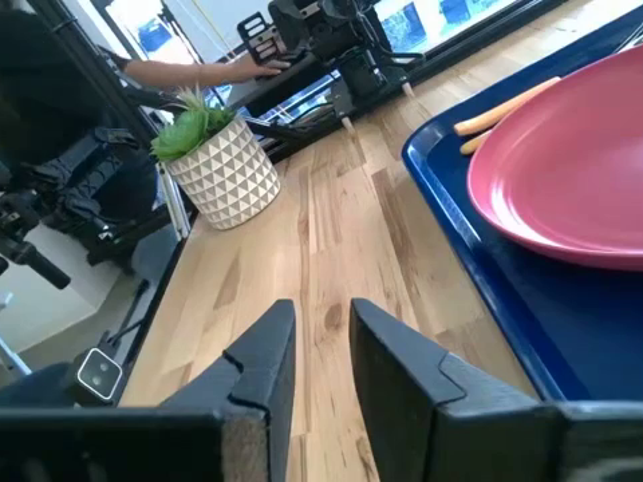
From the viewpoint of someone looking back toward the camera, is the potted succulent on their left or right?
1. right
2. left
1.
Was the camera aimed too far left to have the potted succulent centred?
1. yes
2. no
2.
